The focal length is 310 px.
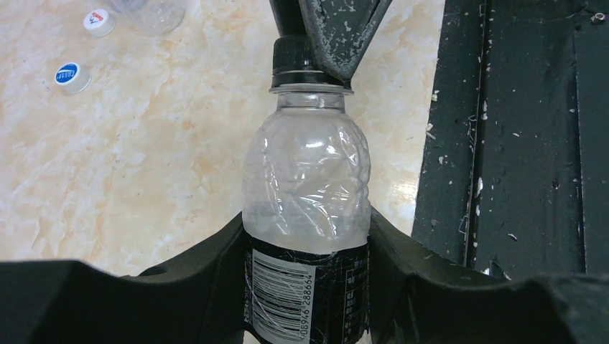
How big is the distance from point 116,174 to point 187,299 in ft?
0.88

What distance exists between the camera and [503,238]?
205 millimetres

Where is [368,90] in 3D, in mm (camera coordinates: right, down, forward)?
(51, -70, 268)

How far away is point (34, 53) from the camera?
0.37m

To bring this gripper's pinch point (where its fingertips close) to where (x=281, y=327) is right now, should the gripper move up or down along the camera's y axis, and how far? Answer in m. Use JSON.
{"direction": "down", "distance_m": 0.032}

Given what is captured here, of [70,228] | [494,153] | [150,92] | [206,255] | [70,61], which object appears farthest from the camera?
[70,61]

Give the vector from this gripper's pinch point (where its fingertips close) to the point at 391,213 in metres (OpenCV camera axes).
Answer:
(0.059, 0.011, 0.076)

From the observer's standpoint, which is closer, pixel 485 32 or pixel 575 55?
pixel 575 55

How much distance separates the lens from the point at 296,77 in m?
0.11

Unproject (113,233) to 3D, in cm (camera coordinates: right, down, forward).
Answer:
(-16.4, 5.2, 25.6)

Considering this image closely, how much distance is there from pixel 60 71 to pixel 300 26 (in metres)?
0.34

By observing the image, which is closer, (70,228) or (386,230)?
(386,230)

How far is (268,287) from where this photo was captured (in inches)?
4.05

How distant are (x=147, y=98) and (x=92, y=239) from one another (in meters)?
0.14

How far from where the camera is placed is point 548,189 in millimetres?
210

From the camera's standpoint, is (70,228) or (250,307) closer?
(250,307)

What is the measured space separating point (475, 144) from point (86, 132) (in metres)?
0.36

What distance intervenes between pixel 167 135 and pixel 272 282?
0.23m

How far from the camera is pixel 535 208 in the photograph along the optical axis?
8.15 inches

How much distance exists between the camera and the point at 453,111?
262 mm

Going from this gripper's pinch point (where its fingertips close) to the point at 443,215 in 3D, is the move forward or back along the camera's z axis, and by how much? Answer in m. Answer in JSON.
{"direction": "forward", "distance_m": 0.076}

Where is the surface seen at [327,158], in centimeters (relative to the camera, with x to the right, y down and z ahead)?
(0.6, -0.5, 10.3)

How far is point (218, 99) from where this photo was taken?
0.29 meters

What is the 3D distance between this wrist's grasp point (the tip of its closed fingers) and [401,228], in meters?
0.10

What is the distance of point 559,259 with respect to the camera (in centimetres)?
19.4

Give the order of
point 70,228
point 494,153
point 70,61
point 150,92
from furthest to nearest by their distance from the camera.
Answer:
point 70,61
point 150,92
point 70,228
point 494,153

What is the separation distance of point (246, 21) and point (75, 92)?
0.20 m
